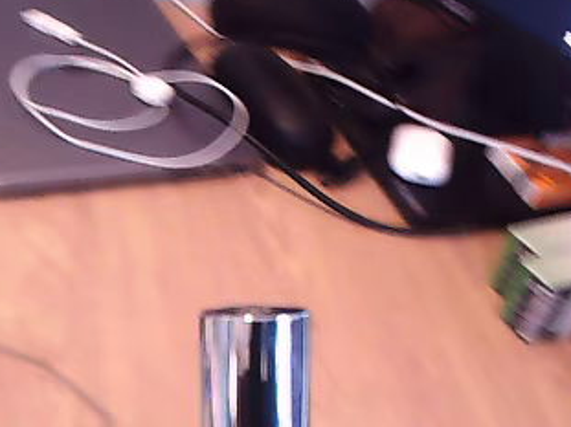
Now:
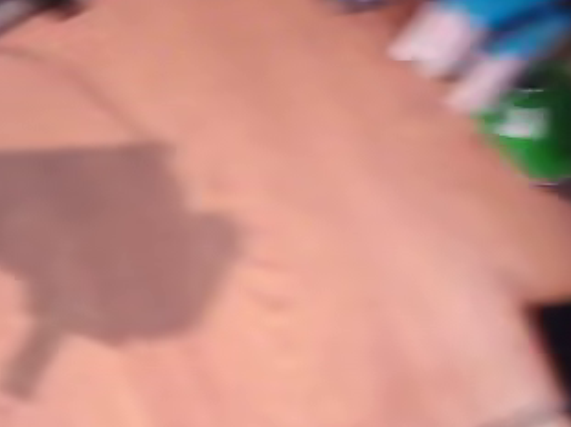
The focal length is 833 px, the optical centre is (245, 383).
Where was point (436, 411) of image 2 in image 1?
out of view
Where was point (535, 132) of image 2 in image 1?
out of view
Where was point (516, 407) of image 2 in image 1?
out of view
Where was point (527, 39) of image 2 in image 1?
out of view
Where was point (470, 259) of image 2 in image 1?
out of view
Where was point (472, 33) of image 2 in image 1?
out of view
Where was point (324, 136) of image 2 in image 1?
out of view
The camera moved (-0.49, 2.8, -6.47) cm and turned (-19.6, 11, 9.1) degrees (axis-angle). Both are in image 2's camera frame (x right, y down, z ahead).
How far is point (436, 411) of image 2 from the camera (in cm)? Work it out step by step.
In image 1: out of view, so can't triangulate
Estimated depth ≈ 50.0 cm
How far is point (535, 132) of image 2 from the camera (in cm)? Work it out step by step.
In image 1: out of view, so can't triangulate
Estimated depth ≈ 60.5 cm
